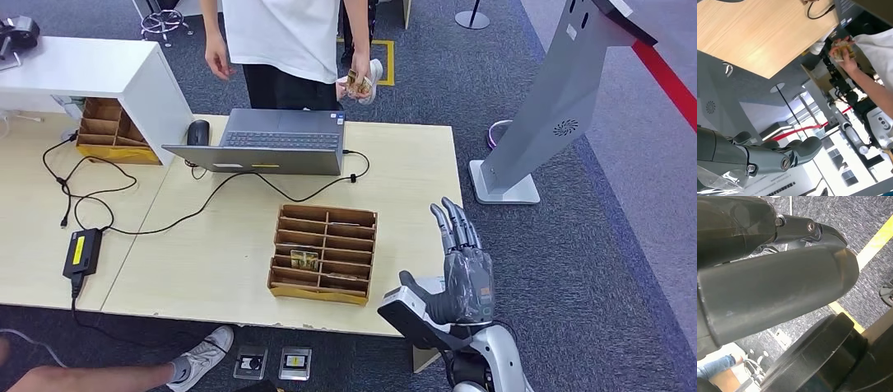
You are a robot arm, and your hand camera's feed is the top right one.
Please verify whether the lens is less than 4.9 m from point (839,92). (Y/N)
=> Y
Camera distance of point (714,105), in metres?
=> about 1.144 m
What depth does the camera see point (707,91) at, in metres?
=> about 1.186 m
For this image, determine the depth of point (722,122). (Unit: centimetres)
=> about 110.6 cm
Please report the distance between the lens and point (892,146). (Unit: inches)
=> about 75.3 in
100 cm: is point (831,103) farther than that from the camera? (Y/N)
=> Y
